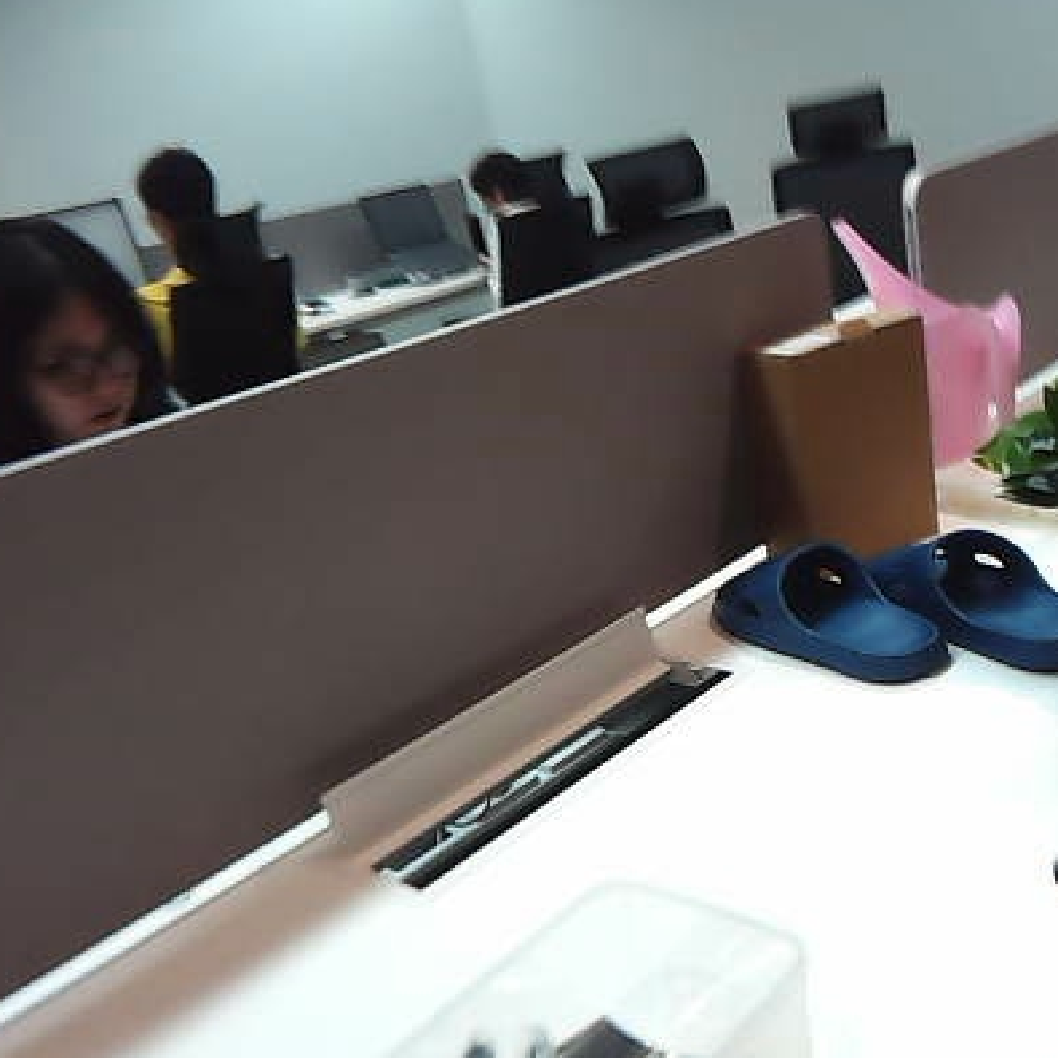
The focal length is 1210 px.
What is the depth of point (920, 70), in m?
3.993
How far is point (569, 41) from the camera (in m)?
4.629
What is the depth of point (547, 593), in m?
1.061
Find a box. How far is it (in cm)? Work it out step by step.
Location: (839, 392)
Edges: (755, 441), (926, 430)
Apparent size = sqrt((926 - 755)**2 + (441 - 430)**2) = 171 px
True size ~ 18.5 cm
Distance = focal length * true size / apparent size = 1210 * 18.5 / 171 = 130.9 cm
